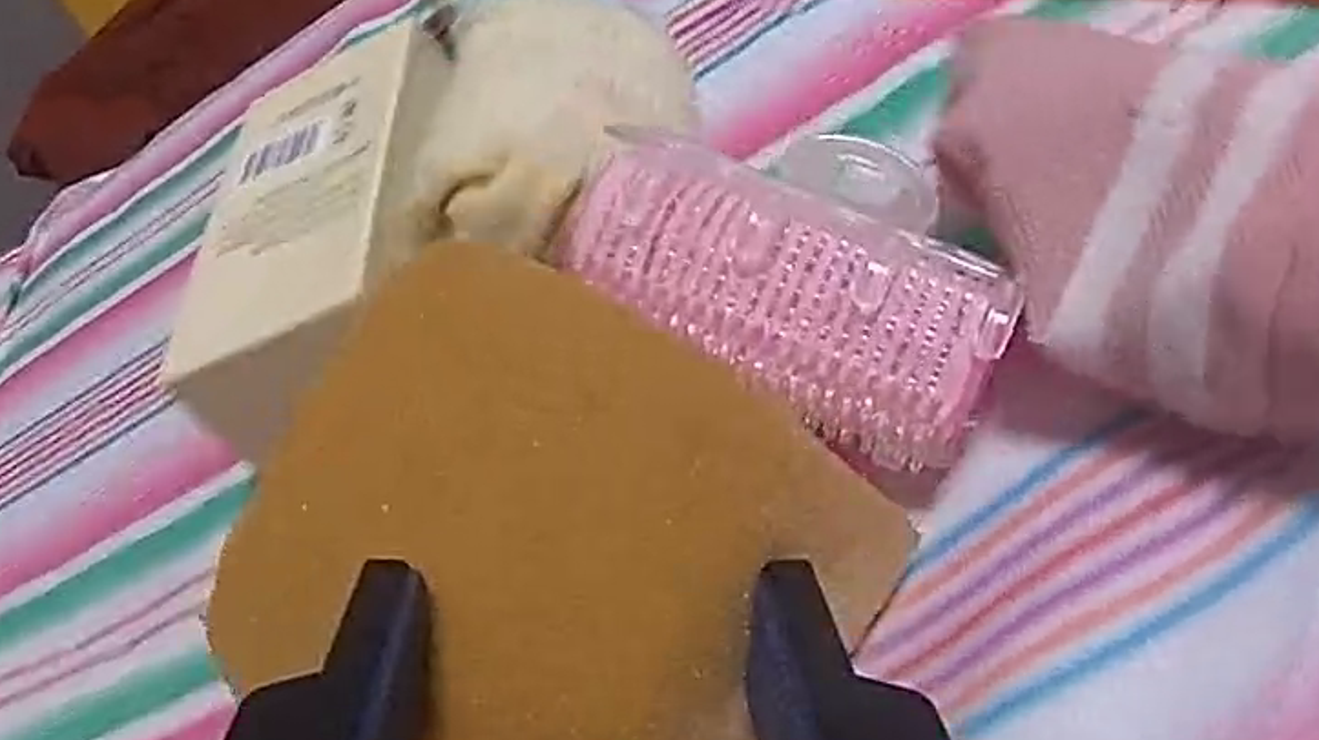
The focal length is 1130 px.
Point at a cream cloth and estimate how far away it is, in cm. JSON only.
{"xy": [551, 95], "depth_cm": 20.2}
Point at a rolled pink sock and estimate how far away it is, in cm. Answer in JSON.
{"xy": [1226, 241], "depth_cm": 12.3}
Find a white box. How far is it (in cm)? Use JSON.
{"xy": [296, 241], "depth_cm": 21.2}
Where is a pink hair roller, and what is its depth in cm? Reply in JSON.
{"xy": [789, 296], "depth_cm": 15.9}
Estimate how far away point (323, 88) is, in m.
0.254
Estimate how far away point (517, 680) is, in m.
0.111
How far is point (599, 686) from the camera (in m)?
0.109
